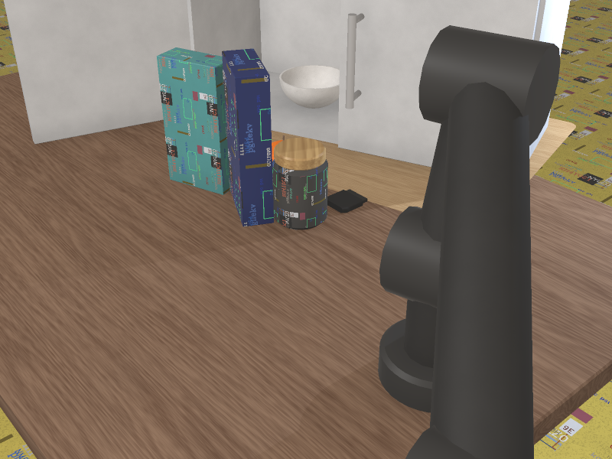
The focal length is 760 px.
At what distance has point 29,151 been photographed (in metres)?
1.078

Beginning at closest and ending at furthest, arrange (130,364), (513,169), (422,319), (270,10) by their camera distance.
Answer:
1. (513,169)
2. (422,319)
3. (130,364)
4. (270,10)

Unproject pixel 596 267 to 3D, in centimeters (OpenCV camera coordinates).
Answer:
(31.7, 4.1, 82.9)

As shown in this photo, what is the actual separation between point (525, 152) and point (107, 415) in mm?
401

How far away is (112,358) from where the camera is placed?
70.5cm

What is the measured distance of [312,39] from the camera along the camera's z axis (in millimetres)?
1258

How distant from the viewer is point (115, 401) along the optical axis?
658 millimetres

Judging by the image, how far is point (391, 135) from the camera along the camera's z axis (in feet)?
3.388

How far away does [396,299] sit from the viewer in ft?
2.562

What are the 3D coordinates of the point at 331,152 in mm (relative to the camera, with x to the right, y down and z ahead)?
(36, -109, 1073)

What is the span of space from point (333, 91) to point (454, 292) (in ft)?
2.402

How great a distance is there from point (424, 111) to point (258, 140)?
301mm

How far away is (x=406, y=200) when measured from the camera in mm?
955

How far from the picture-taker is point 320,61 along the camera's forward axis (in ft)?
4.171

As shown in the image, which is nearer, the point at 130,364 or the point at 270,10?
the point at 130,364

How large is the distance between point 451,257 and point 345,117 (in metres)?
0.600

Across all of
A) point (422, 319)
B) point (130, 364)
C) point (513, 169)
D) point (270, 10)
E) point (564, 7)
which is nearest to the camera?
point (513, 169)

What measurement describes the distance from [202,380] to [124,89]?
0.579 metres

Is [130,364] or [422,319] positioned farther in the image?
[130,364]

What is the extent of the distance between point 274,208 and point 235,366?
25.5cm

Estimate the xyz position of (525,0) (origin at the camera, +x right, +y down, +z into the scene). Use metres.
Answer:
(0.251, -0.262, 0.870)

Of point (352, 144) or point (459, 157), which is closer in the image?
point (459, 157)

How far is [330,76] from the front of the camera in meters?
1.222
